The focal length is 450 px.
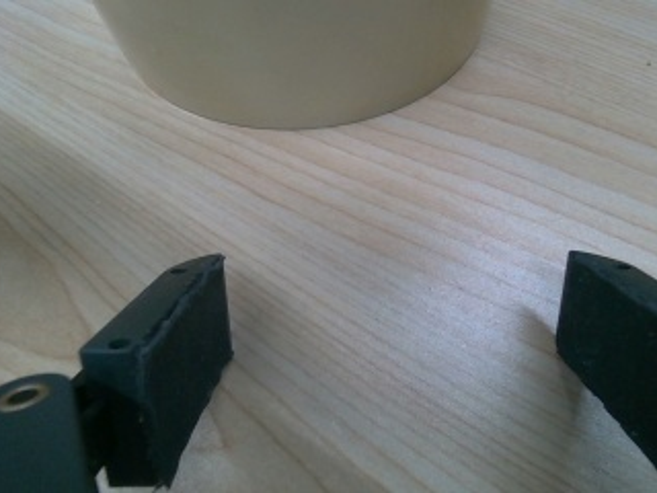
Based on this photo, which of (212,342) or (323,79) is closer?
(212,342)

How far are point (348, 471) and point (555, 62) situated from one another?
0.462ft

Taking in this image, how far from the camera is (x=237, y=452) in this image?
0.093m

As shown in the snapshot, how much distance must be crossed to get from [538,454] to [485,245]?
1.95 inches

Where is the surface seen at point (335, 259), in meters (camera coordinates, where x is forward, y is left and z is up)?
(0.114, -0.002, -0.003)

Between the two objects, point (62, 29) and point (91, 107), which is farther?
point (62, 29)

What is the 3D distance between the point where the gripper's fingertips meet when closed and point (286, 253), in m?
0.027

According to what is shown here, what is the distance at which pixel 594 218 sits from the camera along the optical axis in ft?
0.377

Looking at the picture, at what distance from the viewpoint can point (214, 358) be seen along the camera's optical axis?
0.084m

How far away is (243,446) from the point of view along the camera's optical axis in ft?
0.307

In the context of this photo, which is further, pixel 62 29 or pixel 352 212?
pixel 62 29

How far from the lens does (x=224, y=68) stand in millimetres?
119

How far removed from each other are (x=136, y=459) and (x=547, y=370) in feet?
0.272

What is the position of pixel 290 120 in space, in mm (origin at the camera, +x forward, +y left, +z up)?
(132, 11, 37)

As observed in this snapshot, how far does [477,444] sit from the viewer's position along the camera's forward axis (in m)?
0.091

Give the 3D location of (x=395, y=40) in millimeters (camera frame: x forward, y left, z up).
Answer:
(115, -18, 54)

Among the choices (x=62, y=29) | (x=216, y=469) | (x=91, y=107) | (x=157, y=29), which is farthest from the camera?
(x=62, y=29)

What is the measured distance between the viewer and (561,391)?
95 millimetres

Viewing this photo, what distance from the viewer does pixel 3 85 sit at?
15.2cm

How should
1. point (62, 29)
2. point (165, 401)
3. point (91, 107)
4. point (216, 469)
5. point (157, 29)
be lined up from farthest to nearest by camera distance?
point (62, 29) > point (91, 107) > point (157, 29) > point (216, 469) > point (165, 401)

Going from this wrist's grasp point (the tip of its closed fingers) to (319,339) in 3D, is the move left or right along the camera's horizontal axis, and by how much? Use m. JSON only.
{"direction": "left", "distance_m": 0.018}

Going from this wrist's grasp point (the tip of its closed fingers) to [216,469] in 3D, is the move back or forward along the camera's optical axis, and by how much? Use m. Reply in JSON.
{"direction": "back", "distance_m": 0.020}

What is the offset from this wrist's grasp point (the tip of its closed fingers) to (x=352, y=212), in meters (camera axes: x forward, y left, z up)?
(0.009, 0.009, 0.016)

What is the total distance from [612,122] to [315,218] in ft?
0.316

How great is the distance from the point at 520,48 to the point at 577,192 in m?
0.061

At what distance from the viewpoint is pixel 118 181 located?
13.0cm

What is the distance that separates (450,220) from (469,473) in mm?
60
